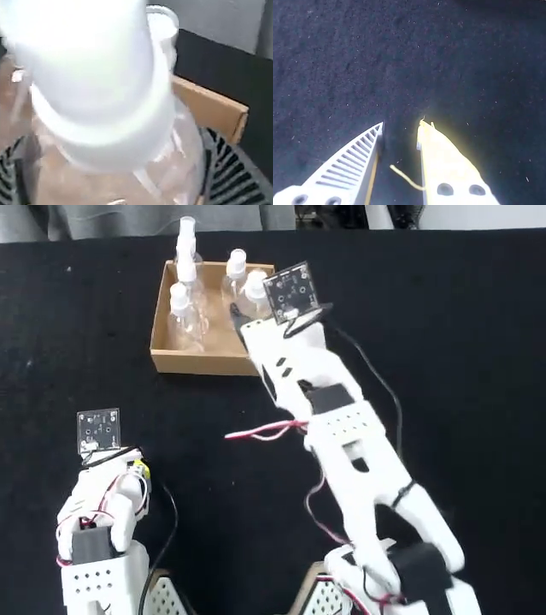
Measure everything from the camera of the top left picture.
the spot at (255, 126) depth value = 0.330 m
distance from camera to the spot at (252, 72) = 0.364 m
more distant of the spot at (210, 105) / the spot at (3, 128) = the spot at (210, 105)
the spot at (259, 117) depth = 0.335 m
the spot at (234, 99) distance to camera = 0.345 m
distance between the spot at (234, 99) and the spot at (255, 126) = 0.027 m
